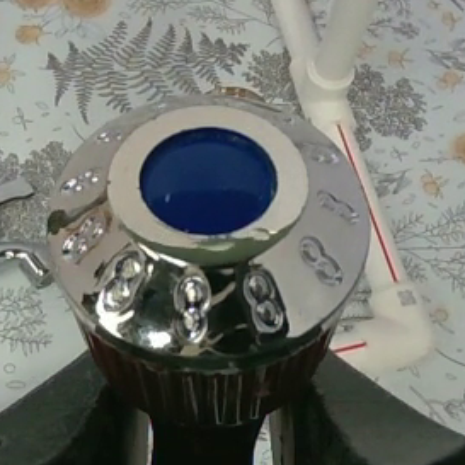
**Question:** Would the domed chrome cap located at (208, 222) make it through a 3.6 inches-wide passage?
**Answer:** Yes

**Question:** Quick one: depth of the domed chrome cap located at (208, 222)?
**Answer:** 75 millimetres

